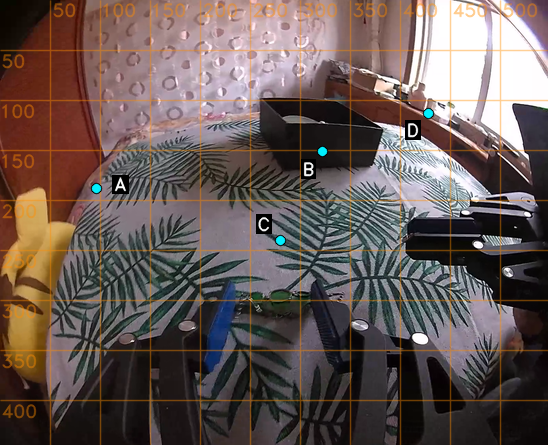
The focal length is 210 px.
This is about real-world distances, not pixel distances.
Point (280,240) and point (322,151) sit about 0.12 metres from each other.
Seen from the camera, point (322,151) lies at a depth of 0.22 metres.
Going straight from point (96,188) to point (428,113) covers 1.90 metres.
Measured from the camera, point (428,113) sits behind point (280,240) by 0.94 metres.
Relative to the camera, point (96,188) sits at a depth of 0.20 metres.
